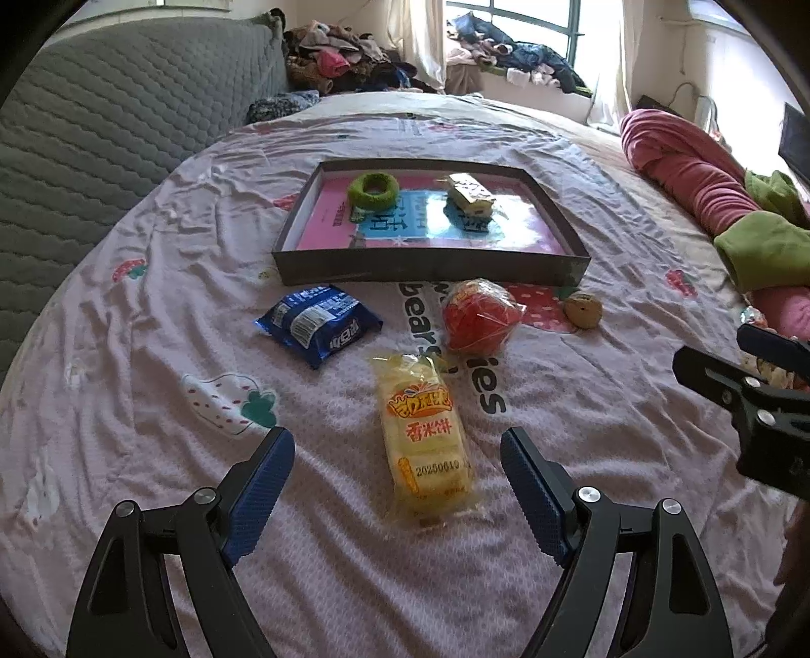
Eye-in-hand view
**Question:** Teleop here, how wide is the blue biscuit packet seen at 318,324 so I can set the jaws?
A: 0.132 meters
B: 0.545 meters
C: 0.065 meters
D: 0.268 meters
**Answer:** C

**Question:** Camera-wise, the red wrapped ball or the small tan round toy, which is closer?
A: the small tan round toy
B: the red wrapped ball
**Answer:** B

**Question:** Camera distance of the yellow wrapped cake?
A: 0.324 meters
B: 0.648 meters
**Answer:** A

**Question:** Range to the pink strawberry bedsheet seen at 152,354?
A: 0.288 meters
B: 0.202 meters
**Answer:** B

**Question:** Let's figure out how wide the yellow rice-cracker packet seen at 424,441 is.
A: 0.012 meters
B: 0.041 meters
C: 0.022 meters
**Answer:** B

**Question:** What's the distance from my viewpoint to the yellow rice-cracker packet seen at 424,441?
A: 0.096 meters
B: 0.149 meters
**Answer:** B

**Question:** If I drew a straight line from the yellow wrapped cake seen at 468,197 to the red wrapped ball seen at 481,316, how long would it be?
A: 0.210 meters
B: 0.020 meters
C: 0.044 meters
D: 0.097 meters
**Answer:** A

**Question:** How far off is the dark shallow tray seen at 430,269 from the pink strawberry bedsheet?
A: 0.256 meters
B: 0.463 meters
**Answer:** A

